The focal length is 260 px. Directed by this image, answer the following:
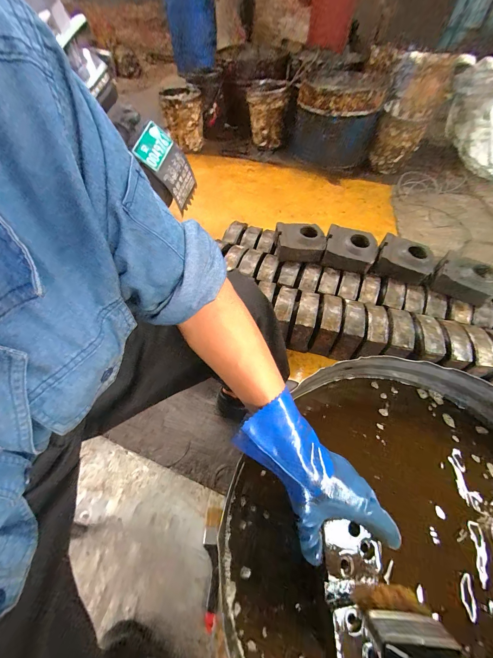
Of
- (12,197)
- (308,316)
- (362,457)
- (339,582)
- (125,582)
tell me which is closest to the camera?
(12,197)

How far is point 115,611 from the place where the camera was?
1.835 feet

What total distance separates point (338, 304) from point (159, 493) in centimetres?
77.8

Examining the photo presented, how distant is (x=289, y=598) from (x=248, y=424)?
28.0 centimetres

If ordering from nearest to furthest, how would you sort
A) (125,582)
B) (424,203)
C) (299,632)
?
(299,632) → (125,582) → (424,203)

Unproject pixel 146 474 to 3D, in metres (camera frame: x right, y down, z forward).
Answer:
(-0.275, 0.400, 0.711)

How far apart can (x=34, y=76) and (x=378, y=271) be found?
3.477 feet

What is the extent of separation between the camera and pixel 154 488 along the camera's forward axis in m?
0.690

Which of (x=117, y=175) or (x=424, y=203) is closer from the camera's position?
(x=117, y=175)

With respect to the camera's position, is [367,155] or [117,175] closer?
[117,175]

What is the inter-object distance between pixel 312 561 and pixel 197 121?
2.635 meters

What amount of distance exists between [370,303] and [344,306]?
0.347 feet

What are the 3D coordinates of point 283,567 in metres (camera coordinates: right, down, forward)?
(0.056, 0.358, 0.387)

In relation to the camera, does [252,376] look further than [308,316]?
No

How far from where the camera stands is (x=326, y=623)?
345 mm

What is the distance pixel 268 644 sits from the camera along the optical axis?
0.342 metres

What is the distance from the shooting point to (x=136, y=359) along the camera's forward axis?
40.6 centimetres

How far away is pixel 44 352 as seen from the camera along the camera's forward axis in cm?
20.8

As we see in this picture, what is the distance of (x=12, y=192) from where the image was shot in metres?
0.168

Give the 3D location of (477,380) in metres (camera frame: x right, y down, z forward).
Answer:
(0.419, 0.093, 0.468)

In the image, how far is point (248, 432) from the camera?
0.311 meters

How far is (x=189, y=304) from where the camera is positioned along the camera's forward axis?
0.289m

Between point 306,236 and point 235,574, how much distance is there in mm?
987
